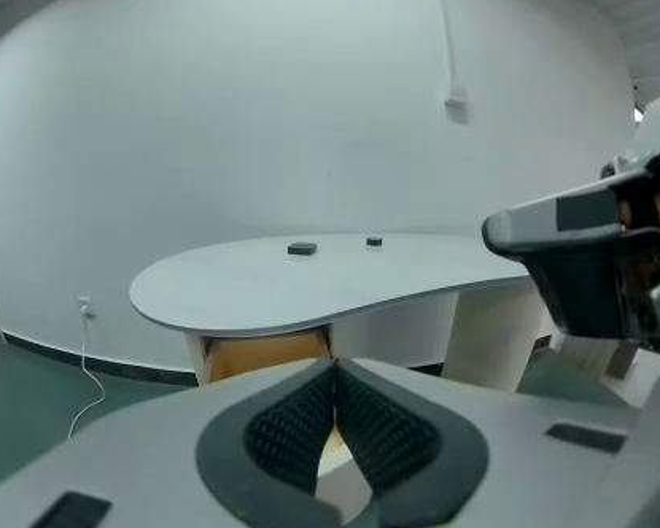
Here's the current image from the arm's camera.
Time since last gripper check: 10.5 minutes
How much distance lies between pixel (344, 237) and the point at (261, 352), point to point in m? Answer in JSON.
Answer: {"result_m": 0.503}
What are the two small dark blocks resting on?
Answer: Table
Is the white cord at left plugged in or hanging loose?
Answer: plugged in
From this vantage point, how far off is pixel (517, 267) in m? Answer in JSON.
Answer: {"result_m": 0.505}
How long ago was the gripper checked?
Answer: The gripper was checked 10.5 minutes ago.
As seen in the photo, which lies farther from the camera: pixel (512, 333) or the point at (261, 352)? Answer in JSON.
Answer: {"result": "pixel (512, 333)"}
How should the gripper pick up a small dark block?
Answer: Close the fingers gently on its opposite sides and lift it straight up.
